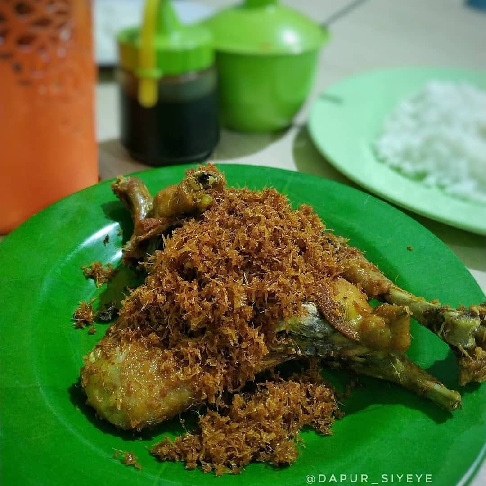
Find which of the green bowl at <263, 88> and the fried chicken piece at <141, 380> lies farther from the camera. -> green bowl
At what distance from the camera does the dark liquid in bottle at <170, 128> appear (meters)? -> 0.460
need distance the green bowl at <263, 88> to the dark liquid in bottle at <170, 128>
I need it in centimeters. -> 8.9
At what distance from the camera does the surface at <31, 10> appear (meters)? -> 0.341
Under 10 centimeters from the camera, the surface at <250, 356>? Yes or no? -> no
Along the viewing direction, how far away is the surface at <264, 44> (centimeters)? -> 49.8
